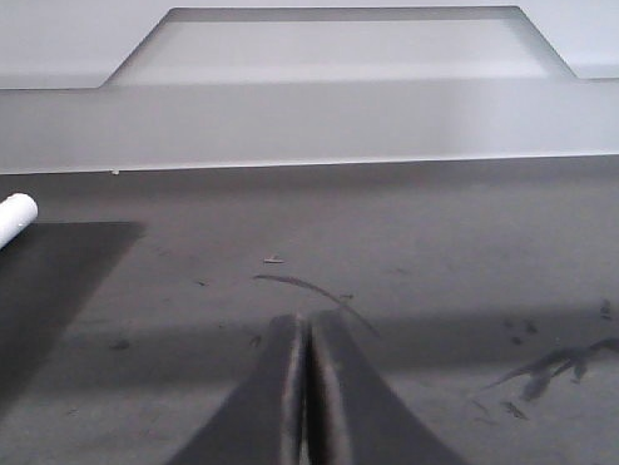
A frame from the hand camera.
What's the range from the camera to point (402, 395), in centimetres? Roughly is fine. about 42 centimetres
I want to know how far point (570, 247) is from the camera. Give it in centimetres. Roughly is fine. about 67 centimetres
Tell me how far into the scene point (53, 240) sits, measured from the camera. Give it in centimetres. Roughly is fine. about 70 centimetres
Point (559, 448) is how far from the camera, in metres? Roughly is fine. about 0.38 metres
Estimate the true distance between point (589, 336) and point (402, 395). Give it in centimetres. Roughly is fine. about 17 centimetres
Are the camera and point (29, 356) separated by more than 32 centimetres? yes
